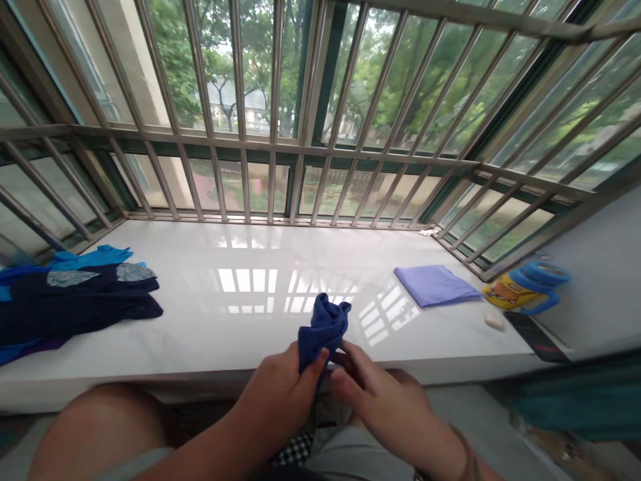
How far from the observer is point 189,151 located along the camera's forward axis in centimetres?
70.2

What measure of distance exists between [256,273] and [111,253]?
0.80m

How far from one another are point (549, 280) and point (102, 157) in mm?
1499

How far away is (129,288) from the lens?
0.52 m

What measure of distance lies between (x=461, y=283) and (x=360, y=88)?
92.5 cm

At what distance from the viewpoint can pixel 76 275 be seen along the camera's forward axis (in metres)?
0.48

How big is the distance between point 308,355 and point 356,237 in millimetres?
903

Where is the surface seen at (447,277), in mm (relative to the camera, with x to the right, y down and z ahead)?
(444, 170, 782)

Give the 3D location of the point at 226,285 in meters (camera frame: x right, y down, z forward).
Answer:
(-0.650, 0.409, 1.393)

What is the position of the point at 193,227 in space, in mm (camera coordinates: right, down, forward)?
(-572, -77, 887)

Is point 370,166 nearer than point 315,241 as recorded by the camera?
Yes

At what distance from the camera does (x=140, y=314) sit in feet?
1.62

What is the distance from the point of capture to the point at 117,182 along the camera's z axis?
2.438 ft

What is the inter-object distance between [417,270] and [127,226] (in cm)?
125.2

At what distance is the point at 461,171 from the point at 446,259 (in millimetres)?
511

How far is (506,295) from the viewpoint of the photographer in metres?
0.70

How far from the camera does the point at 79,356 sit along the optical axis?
1.263ft

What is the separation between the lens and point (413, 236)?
3.607 ft

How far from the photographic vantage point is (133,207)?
87.6 cm
